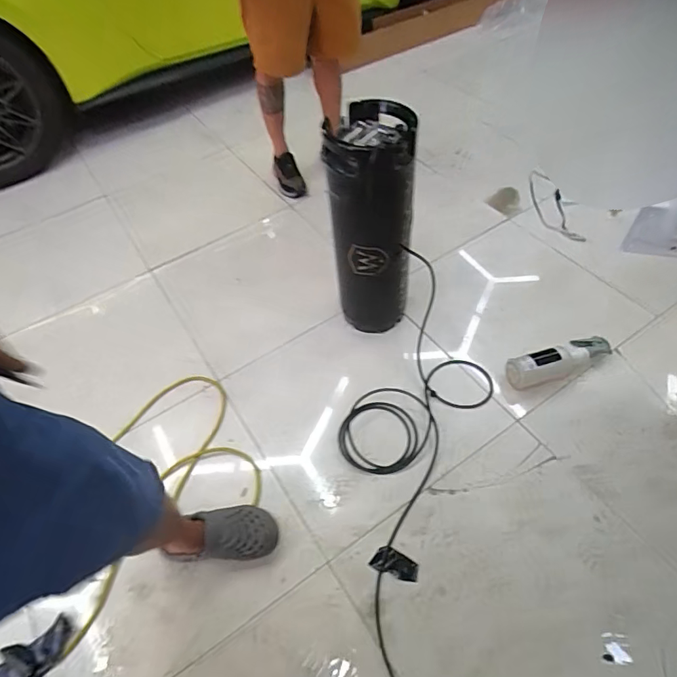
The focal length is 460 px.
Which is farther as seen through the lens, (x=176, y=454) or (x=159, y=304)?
(x=159, y=304)

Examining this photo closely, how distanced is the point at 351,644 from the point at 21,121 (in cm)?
257.3

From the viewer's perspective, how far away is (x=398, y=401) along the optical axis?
127.1 cm

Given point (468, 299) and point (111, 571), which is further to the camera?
point (468, 299)

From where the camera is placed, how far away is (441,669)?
0.902 meters

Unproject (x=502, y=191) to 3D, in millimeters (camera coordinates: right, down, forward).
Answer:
(634, -568, 1779)

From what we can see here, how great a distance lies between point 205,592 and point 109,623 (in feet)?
0.680

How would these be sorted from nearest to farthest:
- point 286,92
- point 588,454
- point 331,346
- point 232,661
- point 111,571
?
point 232,661 < point 111,571 < point 588,454 < point 331,346 < point 286,92

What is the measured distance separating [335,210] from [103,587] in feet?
3.433

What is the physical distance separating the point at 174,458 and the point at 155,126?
2031 millimetres

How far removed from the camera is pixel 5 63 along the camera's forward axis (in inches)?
80.77

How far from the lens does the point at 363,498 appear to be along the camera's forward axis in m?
1.136

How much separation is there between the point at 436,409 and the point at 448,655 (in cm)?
56.4

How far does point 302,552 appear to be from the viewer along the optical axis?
1071 mm

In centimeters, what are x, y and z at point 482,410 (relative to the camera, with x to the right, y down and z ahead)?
(39.8, 20.0, 127.6)

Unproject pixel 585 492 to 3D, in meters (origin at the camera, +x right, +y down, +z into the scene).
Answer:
(0.593, 0.370, 1.108)

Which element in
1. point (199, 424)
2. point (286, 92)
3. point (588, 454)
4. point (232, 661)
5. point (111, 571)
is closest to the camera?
point (232, 661)

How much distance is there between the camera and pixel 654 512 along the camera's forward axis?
1.078 metres

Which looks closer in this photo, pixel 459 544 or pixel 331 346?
pixel 459 544

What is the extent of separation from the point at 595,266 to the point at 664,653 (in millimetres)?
951

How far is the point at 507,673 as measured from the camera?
35.37 inches

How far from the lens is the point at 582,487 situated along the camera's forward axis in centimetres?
111.6

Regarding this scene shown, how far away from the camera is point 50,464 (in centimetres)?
51.5
